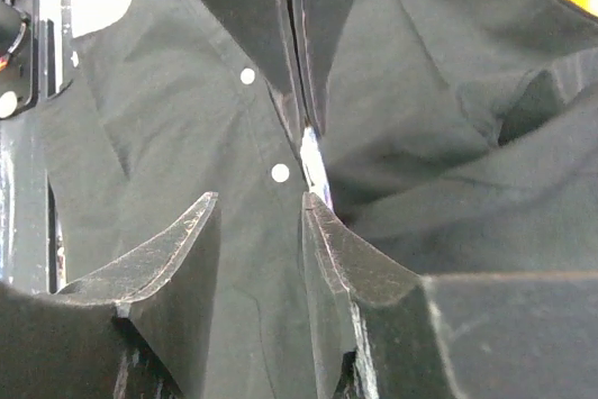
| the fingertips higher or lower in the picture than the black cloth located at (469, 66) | lower |
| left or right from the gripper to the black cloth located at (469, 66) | right |
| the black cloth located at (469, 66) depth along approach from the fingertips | 142 mm |
